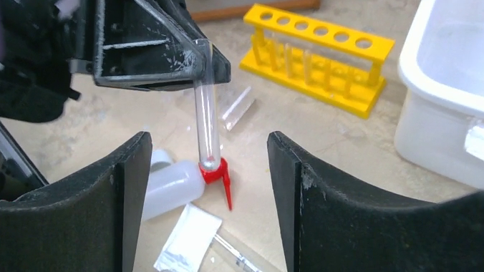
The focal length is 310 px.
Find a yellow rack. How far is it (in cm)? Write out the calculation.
Pixel: (346, 86)
Edges: (303, 92), (322, 20)
Span in the image = √((322 − 303)² + (92 − 20)²) = 74 px
Real span ≈ 11.5 cm
Distance from the camera = focal length × real span ÷ span in the image = 310 × 11.5 ÷ 74 = 48.2 cm
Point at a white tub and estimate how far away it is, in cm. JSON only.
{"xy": [452, 137], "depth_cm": 32.0}
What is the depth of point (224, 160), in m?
0.45
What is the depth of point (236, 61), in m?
0.59
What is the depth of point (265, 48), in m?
0.57
